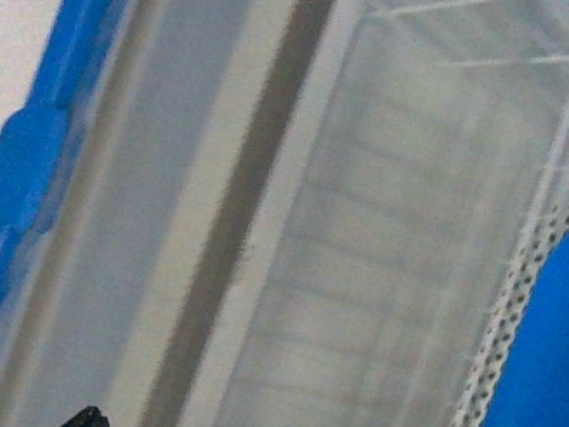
Query: what is distance of the spot at 347,323 to the camera
[cm] Roughly is fine.
Result: 57 cm
Query: Say the depth of the spot at 349,264. [cm] Roughly is fine.
Result: 57 cm
Query: depth from camera for the spot at 524,58
[cm] Roughly is fine.
Result: 47 cm
Query: What's the camera depth reading for the spot at 314,176? [cm] Roughly is fine.
Result: 55 cm
Query: I'd like the distance from the camera to the spot at 261,320. [cm] Roughly is fine.
Result: 54 cm
Query: So how far away from us is the spot at 252,344 in this picture? [cm] Roughly is fine.
Result: 53 cm
